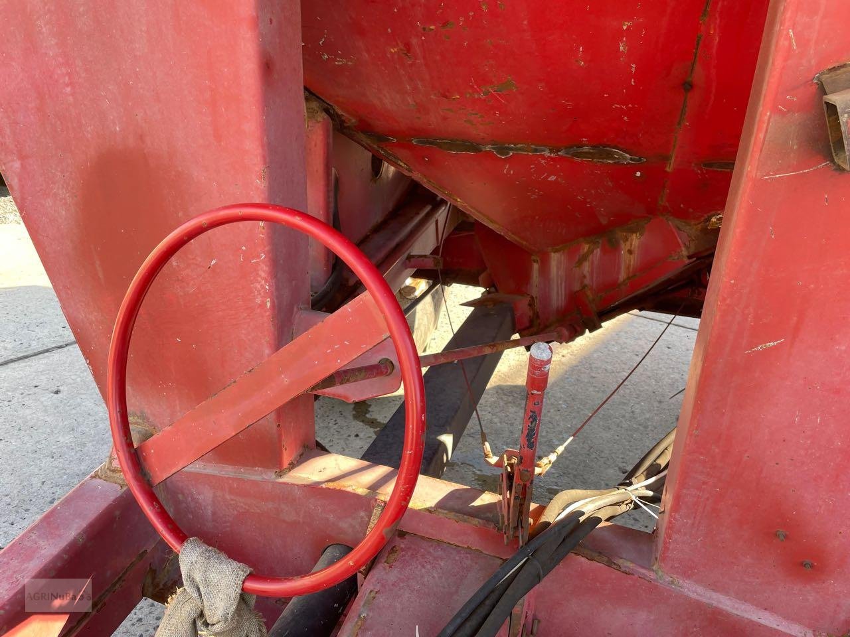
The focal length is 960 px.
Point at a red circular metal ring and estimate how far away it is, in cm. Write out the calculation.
Location: (392, 326)
Edge pixels: (198, 217), (351, 574)
Size in the image = sqrt((351 - 198)**2 + (574 - 217)**2) = 388 px
Real size ~ 41.0 cm
Distance = focal length * real size / size in the image = 960 * 41.0 / 388 = 101.4 cm
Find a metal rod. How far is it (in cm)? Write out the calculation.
Location: (437, 357)
Edge pixels: (307, 391), (567, 332)
Size in the image = sqrt((567 - 307)**2 + (391 - 332)**2) = 267 px
Real size ~ 36.9 cm
Distance = focal length * real size / size in the image = 960 * 36.9 / 267 = 132.7 cm
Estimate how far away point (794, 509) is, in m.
1.089
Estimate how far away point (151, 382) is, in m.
1.344
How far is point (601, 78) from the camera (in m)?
1.227
